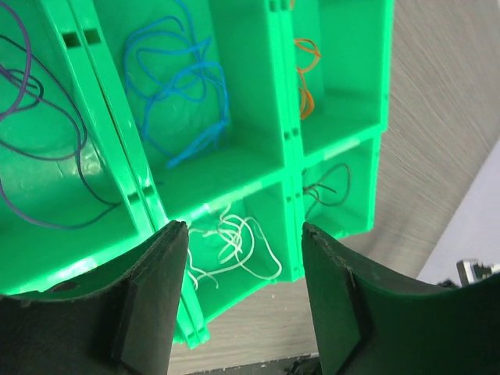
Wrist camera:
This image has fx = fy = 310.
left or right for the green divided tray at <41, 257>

left

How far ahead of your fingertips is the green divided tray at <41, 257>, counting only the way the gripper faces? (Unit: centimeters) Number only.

0.8

